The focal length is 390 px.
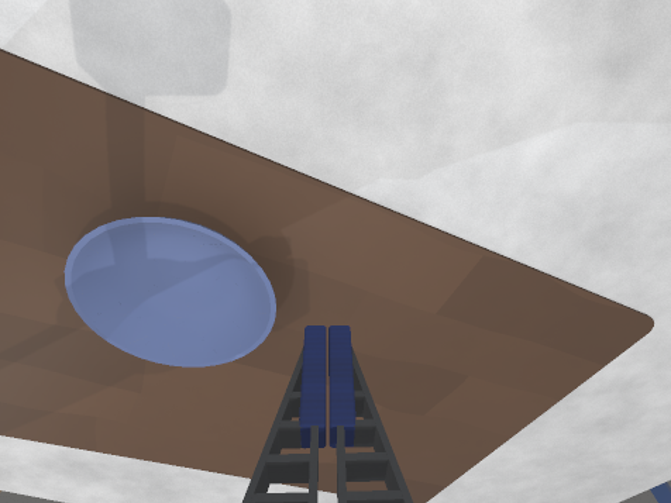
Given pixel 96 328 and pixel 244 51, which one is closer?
pixel 244 51

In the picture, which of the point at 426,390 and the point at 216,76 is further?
the point at 426,390

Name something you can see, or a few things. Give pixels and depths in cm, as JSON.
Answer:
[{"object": "bowl", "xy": [169, 292], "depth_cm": 23.6}]

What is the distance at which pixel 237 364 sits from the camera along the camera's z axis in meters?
0.283

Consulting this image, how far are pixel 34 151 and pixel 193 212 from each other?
2.95 inches

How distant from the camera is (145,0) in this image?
156 mm

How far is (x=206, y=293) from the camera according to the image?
0.238 metres

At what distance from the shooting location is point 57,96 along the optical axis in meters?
0.174

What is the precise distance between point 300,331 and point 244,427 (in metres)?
0.126

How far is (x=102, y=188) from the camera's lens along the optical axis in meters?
0.200

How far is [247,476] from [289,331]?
0.208 m

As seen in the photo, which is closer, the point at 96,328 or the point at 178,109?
the point at 178,109

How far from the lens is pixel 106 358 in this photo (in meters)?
0.276

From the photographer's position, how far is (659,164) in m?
0.200

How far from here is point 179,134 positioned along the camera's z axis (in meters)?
0.185

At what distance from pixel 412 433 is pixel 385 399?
0.190 ft

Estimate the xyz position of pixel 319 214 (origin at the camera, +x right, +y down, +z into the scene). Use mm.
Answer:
(-9, -20, 212)

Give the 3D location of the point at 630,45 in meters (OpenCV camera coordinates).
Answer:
(0.127, -0.089, 0.167)
